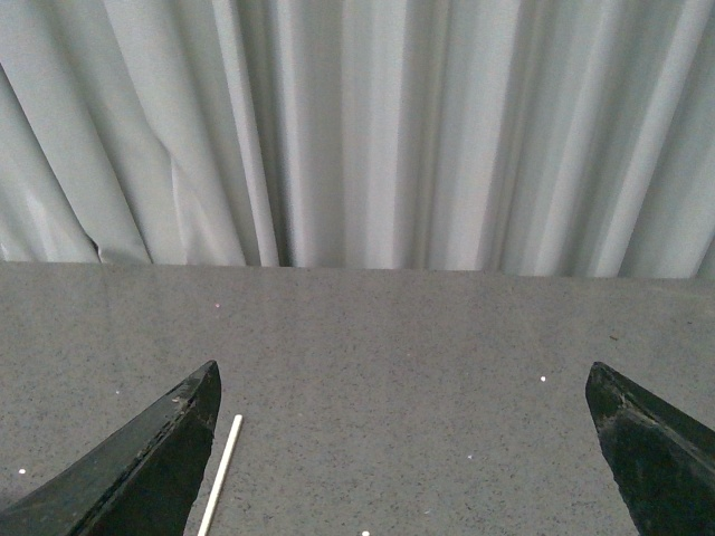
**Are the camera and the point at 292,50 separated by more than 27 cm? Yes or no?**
Yes

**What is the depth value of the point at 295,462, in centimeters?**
Maybe 40.3 cm.

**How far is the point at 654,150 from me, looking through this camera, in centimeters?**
59.8 cm, roughly.

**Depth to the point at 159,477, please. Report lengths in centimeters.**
The depth is 7.4 cm.

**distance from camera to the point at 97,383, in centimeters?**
Close to 48.6 cm.

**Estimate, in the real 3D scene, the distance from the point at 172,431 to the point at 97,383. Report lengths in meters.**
About 0.491 m, straight-line.

